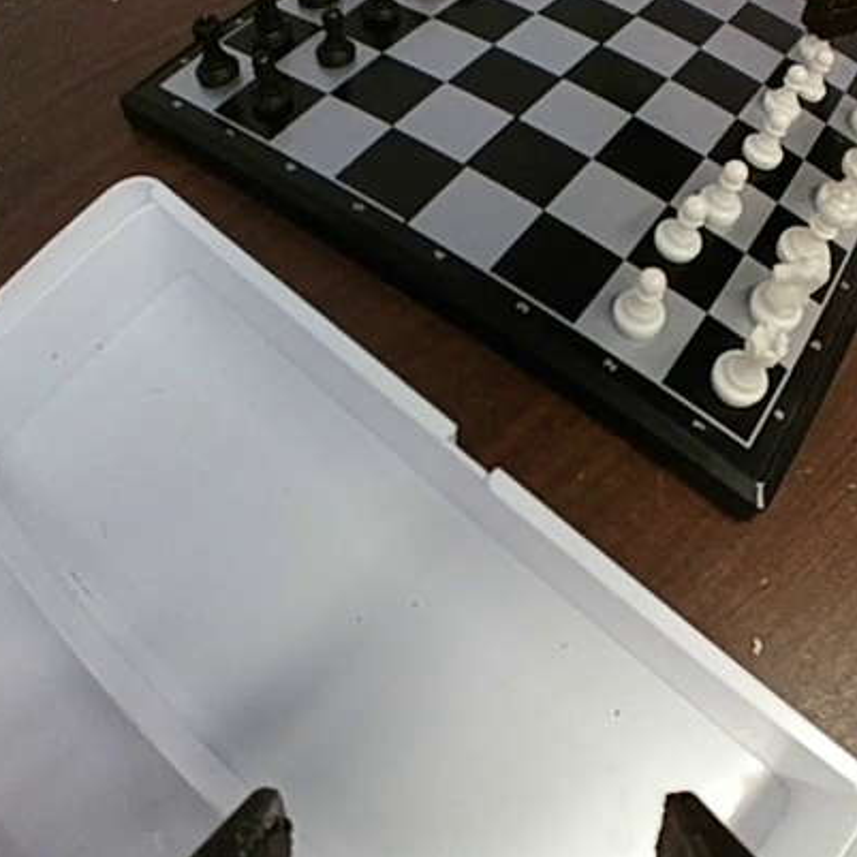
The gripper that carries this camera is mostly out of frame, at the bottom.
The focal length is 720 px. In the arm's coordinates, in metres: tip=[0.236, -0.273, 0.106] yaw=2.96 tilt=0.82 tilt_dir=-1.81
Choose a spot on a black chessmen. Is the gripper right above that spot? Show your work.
Black chessmen: at (219, 67)
Spot straight below the gripper: (456, 789)
Offset right in the picture ≈ -0.096 m
Offset up in the picture ≈ 0.245 m
Picture right, in the arm's axes = (cos(yaw), sin(yaw)) = (cos(2.96), sin(2.96)) = (-0.984, 0.181)
Picture up, in the arm's axes = (-sin(yaw), cos(yaw)) = (-0.181, -0.984)
Move = offset right · picture right + offset up · picture up = -0.096 · (-0.984, 0.181) + 0.245 · (-0.181, -0.984) = (0.050, -0.258) m
Goal = tip + move = (0.236, -0.273) + (0.050, -0.258) = (0.286, -0.531) m
Length of the move = √(0.050² + (-0.258)²) = 0.263 m
Lined up (within 0.02 m)? 0.263 ≥ 0.02, so no
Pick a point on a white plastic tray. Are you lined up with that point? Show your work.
White plastic tray: at (157, 558)
Spot straight below the gripper: (456, 789)
Offset right in the picture ≈ -0.087 m
Offset up in the picture ≈ 0.060 m
Picture right, in the arm's axes = (cos(yaw), sin(yaw)) = (cos(2.96), sin(2.96)) = (-0.984, 0.181)
Picture up, in the arm's axes = (-sin(yaw), cos(yaw)) = (-0.181, -0.984)
Move = offset right · picture right + offset up · picture up = -0.087 · (-0.984, 0.181) + 0.060 · (-0.181, -0.984) = (0.075, -0.075) m
Goal = tip + move = (0.236, -0.273) + (0.075, -0.075) = (0.311, -0.348) m
Length of the move = √(0.075² + (-0.075)²) = 0.106 m
Lined up (within 0.02 m)? 0.106 ≥ 0.02, so no
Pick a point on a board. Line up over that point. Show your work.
Board: at (499, 157)
Spot straight below the gripper: (456, 789)
Offset right in the picture ≈ 0.012 m
Offset up in the picture ≈ 0.199 m
Picture right, in the arm's axes = (cos(yaw), sin(yaw)) = (cos(2.96), sin(2.96)) = (-0.984, 0.181)
Picture up, in the arm's axes = (-sin(yaw), cos(yaw)) = (-0.181, -0.984)
Move = offset right · picture right + offset up · picture up = 0.012 · (-0.984, 0.181) + 0.199 · (-0.181, -0.984) = (-0.048, -0.194) m
Goal = tip + move = (0.236, -0.273) + (-0.048, -0.194) = (0.188, -0.467) m
Length of the move = √((-0.048)² + (-0.194)²) = 0.200 m
Lined up already (within 0.02 m)? 0.200 ≥ 0.02, so no
